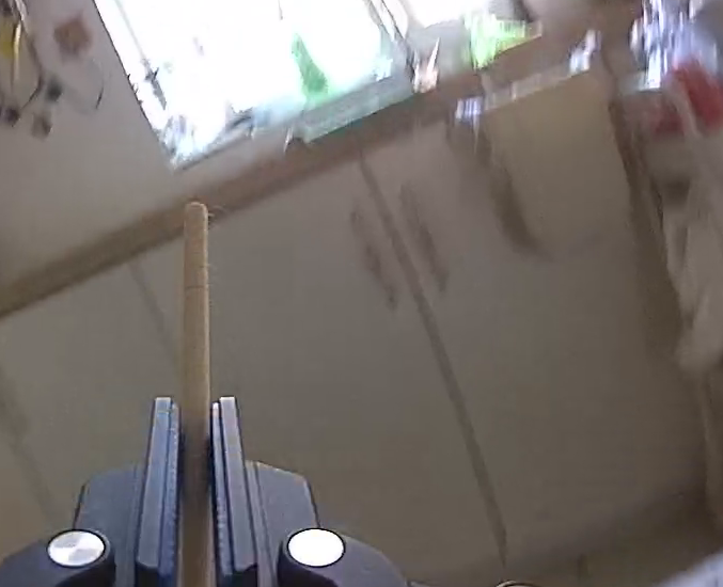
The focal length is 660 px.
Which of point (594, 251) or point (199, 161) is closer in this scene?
point (594, 251)

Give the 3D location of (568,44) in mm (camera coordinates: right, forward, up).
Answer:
(287, 794, 315)

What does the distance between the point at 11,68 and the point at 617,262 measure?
1.441 meters

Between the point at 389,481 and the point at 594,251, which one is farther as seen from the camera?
the point at 389,481

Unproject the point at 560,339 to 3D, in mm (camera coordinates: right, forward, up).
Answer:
(284, 902, -66)

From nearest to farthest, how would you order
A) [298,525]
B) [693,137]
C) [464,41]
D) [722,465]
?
[298,525], [693,137], [722,465], [464,41]

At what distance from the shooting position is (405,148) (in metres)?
0.870

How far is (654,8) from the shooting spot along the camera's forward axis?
71.1cm

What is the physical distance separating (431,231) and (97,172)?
948 millimetres

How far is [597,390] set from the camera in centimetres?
91.1

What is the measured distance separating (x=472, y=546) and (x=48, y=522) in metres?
0.754

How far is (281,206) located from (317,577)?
850 mm

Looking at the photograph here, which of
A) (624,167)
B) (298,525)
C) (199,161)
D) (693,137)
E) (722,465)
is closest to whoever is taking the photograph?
(298,525)

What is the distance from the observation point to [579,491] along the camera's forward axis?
94.9 centimetres

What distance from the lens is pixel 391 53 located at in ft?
4.551

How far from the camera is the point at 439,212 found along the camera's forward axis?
884 millimetres

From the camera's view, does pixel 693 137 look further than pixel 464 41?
No

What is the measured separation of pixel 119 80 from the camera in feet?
4.681

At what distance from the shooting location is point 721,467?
831 mm

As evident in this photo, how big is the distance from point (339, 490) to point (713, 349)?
1.926 ft

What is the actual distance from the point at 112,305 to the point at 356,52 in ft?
2.710

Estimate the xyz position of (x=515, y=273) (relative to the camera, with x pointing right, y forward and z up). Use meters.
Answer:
(0.213, 0.890, 0.025)

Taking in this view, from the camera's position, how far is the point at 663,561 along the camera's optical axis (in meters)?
0.879
